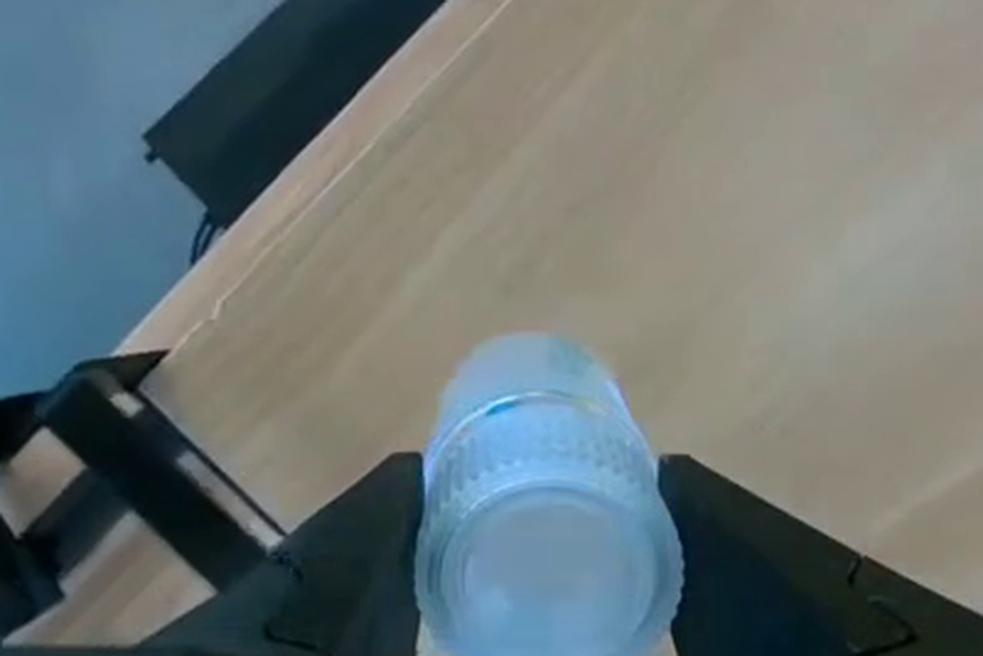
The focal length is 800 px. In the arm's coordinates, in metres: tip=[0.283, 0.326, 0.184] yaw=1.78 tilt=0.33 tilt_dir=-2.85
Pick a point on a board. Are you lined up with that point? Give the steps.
Board: at (868, 227)
Spot straight below the gripper: (553, 494)
Offset right in the picture ~ 0.064 m
Offset up in the picture ~ 0.043 m
Picture right, in the arm's axes = (cos(yaw), sin(yaw)) = (cos(1.78), sin(1.78)) = (-0.208, 0.978)
Picture up, in the arm's axes = (-sin(yaw), cos(yaw)) = (-0.978, -0.208)
Move = offset right * picture right + offset up * picture up = 0.064 * (-0.208, 0.978) + 0.043 * (-0.978, -0.208) = (-0.055, 0.054) m
Goal = tip + move = (0.283, 0.326) + (-0.055, 0.054) = (0.228, 0.380) m
Distance to move = sqrt((-0.055)**2 + 0.054**2) = 0.077 m
Lined up (within 0.02 m)? 0.077 >= 0.02, so no
